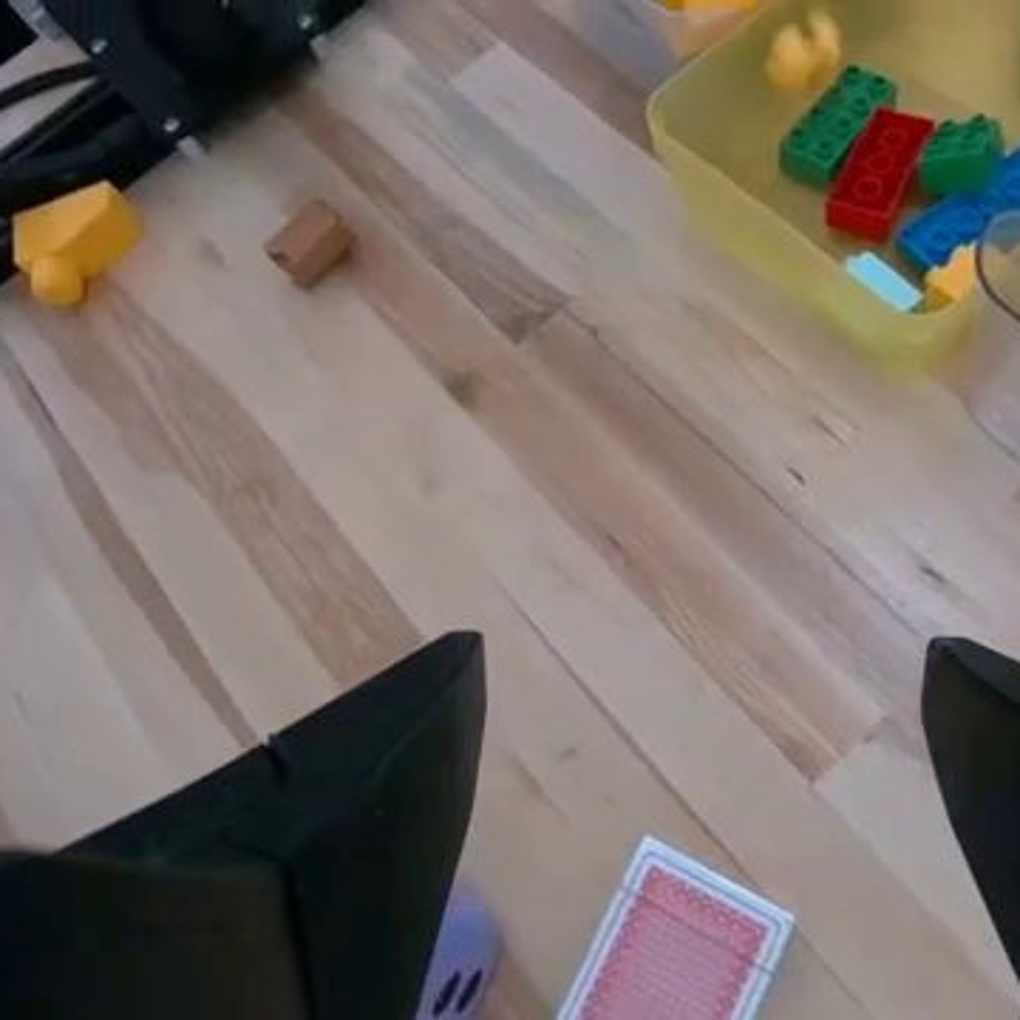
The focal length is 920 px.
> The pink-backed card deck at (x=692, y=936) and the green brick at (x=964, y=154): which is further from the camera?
green brick
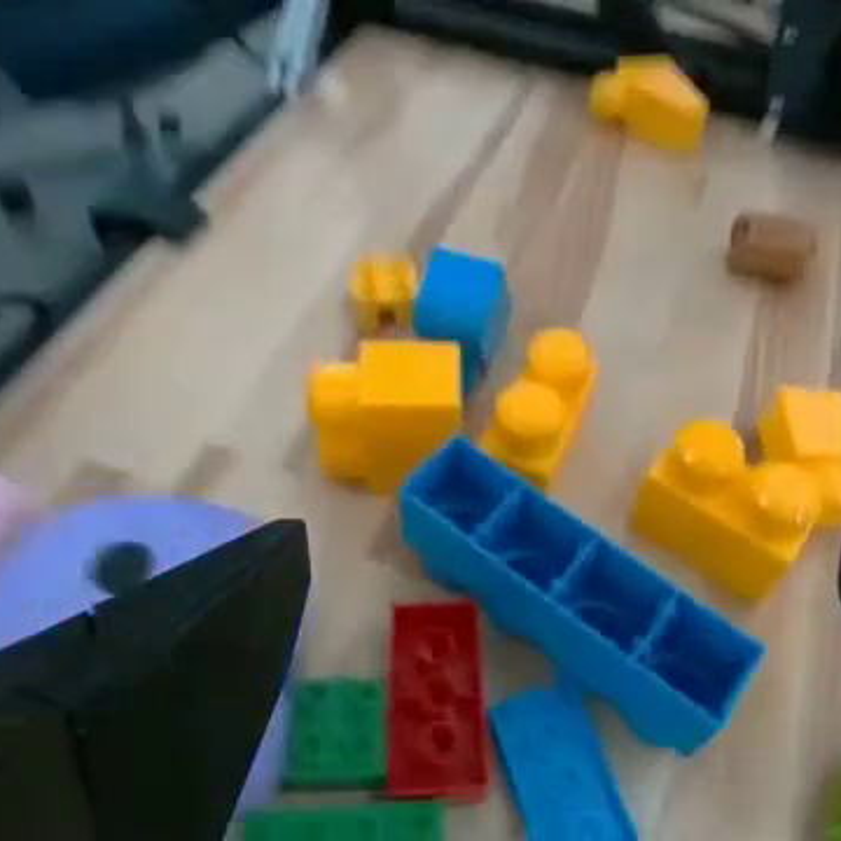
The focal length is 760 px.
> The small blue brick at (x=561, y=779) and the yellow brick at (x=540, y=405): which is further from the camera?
yellow brick
